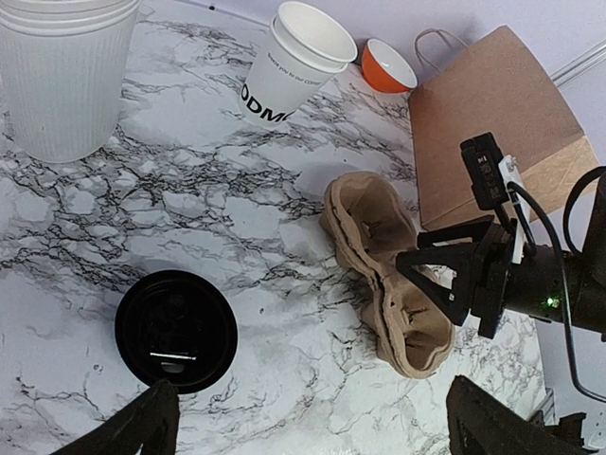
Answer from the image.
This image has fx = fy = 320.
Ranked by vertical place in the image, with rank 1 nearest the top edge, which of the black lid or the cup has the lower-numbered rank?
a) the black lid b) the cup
b
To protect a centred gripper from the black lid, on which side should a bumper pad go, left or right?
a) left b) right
a
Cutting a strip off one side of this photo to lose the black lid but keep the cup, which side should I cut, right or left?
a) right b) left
b
